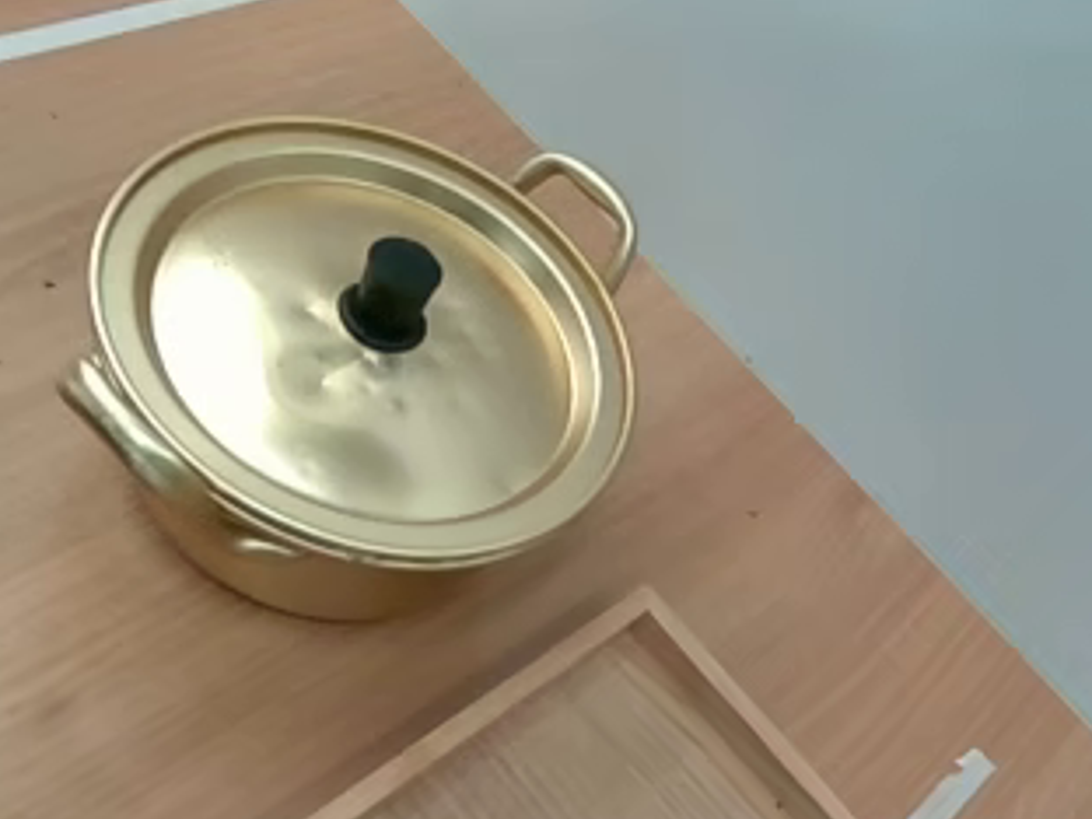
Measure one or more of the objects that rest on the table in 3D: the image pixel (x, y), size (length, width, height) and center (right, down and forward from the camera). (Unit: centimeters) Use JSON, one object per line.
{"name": "gold pot", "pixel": [351, 372], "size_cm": [16.4, 16.4, 9.8], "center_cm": [-6.0, -1.0, 43.9]}

